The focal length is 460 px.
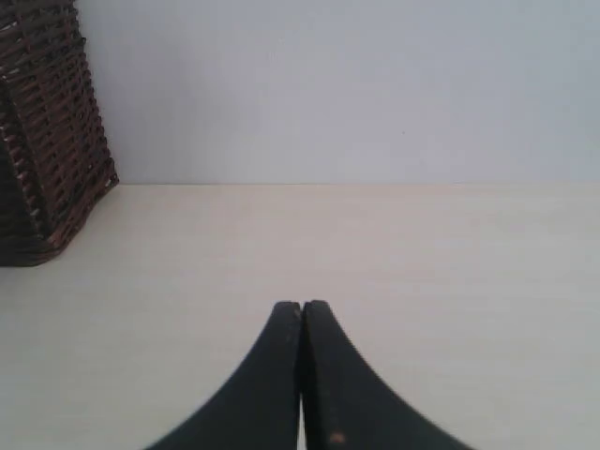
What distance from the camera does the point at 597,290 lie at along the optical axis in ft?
1.485

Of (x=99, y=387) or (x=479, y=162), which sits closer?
(x=99, y=387)

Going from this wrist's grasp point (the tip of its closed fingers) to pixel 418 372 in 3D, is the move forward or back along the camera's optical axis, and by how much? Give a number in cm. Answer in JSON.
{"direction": "forward", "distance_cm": 24.3}

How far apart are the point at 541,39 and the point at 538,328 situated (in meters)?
0.371

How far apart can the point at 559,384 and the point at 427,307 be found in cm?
11.7

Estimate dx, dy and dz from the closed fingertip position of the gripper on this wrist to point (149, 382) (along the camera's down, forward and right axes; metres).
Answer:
(0.101, 0.235, -0.115)

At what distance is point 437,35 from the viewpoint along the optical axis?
0.587 metres

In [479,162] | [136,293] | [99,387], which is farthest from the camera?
[479,162]

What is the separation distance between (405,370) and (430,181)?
0.375 meters

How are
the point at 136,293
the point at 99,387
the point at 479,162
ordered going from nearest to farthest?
the point at 99,387 → the point at 136,293 → the point at 479,162

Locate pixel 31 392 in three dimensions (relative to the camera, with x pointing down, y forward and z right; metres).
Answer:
(0.139, 0.348, -0.200)

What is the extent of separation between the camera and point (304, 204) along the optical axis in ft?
2.014

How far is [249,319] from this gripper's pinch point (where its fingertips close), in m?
0.306

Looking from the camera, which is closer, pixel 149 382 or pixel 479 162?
pixel 149 382

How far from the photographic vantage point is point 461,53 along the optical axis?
23.47 inches

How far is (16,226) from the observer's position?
0.496 metres

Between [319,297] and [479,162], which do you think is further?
[479,162]

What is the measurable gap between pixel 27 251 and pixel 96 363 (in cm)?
20.6

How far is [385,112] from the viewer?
63.9cm

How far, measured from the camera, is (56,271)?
48.2cm

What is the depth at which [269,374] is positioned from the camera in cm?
8.2

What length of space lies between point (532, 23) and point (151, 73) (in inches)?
19.50

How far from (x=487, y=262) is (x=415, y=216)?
117 mm

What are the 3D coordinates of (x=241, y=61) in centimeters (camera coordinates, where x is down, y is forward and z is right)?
(-19.4, 62.1, -7.7)

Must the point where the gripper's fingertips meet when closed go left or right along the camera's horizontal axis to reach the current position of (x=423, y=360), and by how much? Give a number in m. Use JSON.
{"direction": "right", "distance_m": 0.099}

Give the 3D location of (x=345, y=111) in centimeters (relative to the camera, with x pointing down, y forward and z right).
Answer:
(-13.2, 64.3, 6.5)

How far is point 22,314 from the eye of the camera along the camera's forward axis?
0.423 meters
